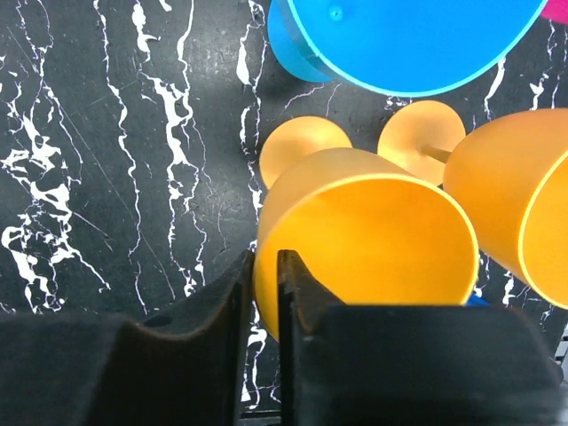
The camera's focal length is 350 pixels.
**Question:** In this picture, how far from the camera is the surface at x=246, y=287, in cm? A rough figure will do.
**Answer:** Close to 11cm.

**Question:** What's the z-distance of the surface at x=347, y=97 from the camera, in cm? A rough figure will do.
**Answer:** Close to 26cm.

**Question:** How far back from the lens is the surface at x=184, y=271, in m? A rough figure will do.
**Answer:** I'd estimate 0.30m.

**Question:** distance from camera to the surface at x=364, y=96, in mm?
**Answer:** Estimated at 266mm.

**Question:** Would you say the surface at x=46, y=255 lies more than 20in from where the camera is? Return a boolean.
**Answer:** false

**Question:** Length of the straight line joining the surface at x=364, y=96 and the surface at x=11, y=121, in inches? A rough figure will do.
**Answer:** Straight line: 10in.

